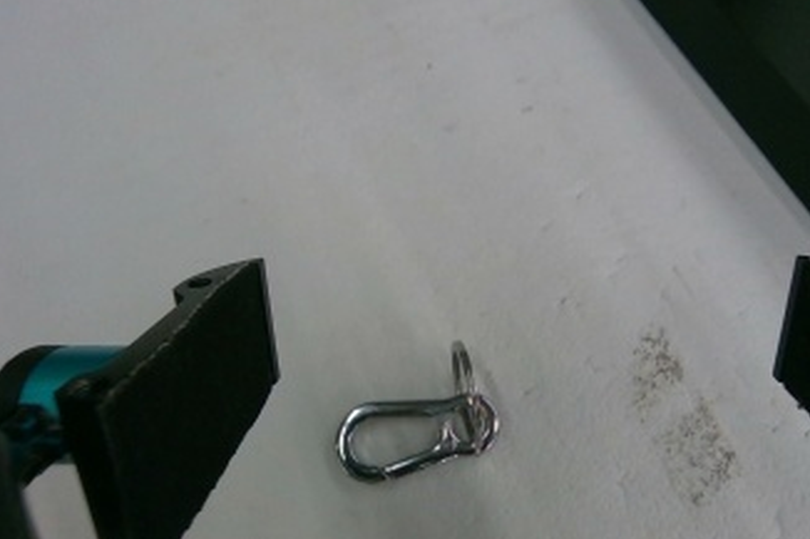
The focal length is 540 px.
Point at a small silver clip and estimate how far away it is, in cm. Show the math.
Pixel: (468, 406)
Edge pixels: (352, 474), (476, 392)
Span in the image = sqrt((476 - 352)**2 + (474 - 392)**2) = 149 px
True span ~ 4.4 cm
Depth = focal length * true span / span in the image = 540 * 4.4 / 149 = 15.9 cm
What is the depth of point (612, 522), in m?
0.16
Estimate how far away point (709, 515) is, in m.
0.16
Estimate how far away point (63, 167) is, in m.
0.19
